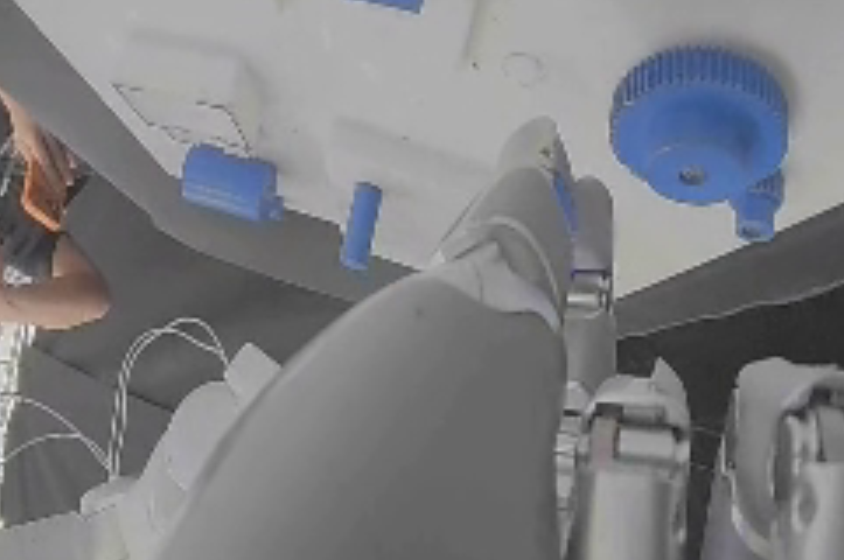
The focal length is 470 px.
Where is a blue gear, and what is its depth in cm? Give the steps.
Pixel: (702, 127)
Edge pixels: (698, 47), (698, 204)
Span in the image = 204 - 47 = 157 px
Real span ~ 4.3 cm
Distance = focal length * real span / span in the image = 470 * 4.3 / 157 = 12.9 cm
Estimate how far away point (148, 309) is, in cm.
115.9
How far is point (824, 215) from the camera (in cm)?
16.5
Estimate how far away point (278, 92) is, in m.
0.21
